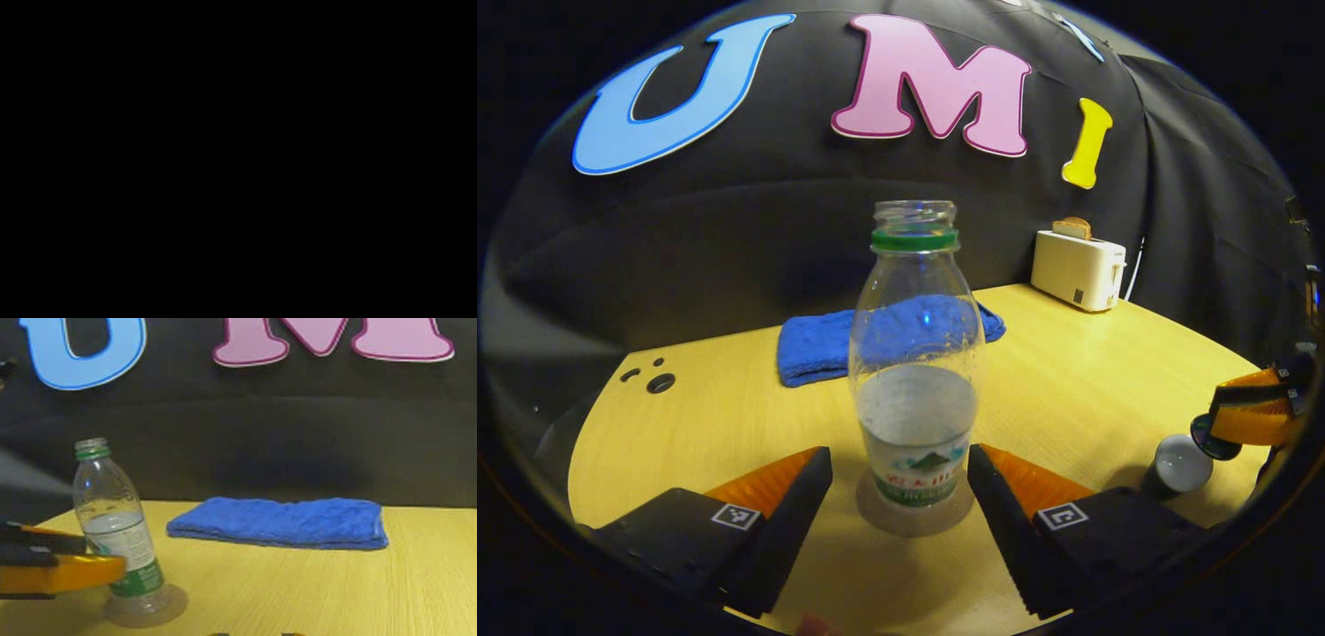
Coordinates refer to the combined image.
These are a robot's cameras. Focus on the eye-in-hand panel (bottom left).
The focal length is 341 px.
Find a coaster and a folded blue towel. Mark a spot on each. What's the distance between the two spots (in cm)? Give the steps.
Coaster: pixel (144, 605), depth ≈ 34.7 cm
Folded blue towel: pixel (281, 521), depth ≈ 55.0 cm
Offset in the image plane ≈ 19.2 cm
Depth offset = 55.0 − 34.7 = 20.3 cm
Distance = √(offset in the image plane² + depth offset²) = √(19.2² + 20.3²) = 27.9 cm
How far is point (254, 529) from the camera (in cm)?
53.0
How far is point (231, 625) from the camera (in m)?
0.34
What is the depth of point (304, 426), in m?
0.56
